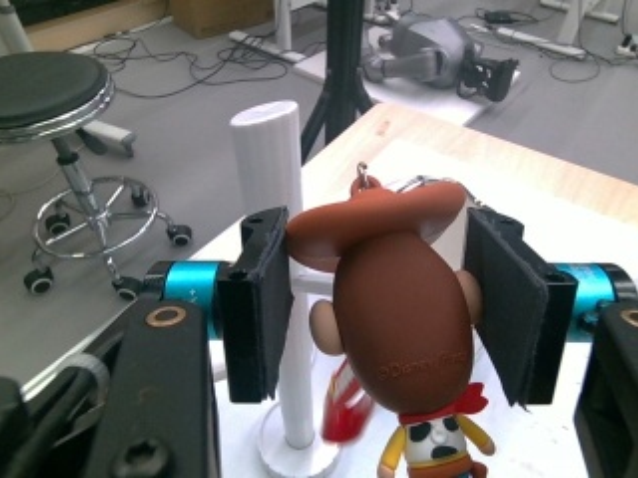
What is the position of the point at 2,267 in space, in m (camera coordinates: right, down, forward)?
(-0.857, 0.078, 1.201)

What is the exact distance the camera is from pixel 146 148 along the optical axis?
1596mm

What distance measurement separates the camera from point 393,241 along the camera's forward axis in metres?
0.093

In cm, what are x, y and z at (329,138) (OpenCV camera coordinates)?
(4.0, -34.5, 147.5)

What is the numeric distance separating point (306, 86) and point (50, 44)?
1.260 m

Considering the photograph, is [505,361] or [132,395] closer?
[132,395]

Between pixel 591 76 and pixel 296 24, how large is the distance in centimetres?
159.1

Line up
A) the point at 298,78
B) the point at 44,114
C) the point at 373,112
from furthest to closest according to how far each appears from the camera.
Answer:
the point at 298,78
the point at 44,114
the point at 373,112

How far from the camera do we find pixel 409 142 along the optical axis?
1.967 ft

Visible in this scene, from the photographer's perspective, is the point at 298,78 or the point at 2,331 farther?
the point at 298,78

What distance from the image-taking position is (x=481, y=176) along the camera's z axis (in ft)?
1.724

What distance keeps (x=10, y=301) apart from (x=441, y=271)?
1.323 meters

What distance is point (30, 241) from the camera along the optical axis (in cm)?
127.0

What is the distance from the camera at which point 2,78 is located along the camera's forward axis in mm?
909

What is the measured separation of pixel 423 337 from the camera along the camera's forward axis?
0.275 feet

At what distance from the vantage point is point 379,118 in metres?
0.646

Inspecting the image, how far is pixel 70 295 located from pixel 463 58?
1.693 m
